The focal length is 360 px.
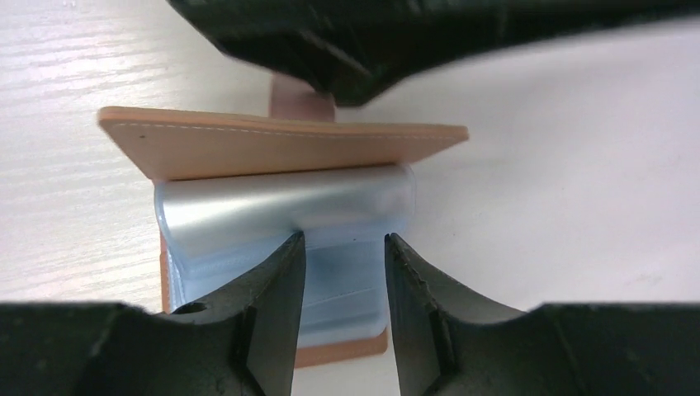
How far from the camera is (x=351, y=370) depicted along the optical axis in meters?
0.183

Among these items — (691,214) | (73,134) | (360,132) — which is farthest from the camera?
(691,214)

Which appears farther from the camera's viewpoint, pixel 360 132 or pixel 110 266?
pixel 110 266

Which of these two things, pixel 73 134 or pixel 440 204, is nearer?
pixel 73 134

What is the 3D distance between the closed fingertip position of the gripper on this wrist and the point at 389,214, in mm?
24

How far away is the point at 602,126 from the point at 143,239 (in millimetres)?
260

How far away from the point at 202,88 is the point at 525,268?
0.647 feet

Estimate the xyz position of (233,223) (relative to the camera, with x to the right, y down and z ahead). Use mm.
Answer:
(-43, 9, 135)

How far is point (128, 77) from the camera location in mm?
146

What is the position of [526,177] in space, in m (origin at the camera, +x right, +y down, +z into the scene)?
(0.102, -0.012, 0.204)

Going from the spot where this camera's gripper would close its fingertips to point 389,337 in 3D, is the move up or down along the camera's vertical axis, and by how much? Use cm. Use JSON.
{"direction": "down", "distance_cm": 5.6}

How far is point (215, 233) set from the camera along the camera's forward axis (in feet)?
0.439

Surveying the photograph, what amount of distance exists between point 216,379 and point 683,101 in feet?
1.037

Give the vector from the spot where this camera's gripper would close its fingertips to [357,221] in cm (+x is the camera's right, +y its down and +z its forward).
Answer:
(0.6, -0.7, 0.5)

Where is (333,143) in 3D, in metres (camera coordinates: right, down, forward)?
(-0.005, -0.017, 0.111)

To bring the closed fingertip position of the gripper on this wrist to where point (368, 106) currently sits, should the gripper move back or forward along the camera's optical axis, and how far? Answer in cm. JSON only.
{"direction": "forward", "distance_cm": 2.6}

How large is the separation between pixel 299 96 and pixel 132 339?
0.470 feet

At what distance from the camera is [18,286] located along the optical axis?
141 mm

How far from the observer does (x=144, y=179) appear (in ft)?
0.494

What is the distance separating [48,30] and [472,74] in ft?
0.624

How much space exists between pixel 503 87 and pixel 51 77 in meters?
0.210

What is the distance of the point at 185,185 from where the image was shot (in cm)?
13.2

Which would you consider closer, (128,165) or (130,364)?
(130,364)

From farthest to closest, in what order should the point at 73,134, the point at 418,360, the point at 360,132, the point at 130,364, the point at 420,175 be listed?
the point at 420,175
the point at 73,134
the point at 360,132
the point at 418,360
the point at 130,364

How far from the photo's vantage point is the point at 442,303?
0.076 meters

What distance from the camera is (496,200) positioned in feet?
0.656

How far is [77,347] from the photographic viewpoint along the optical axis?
0.031m
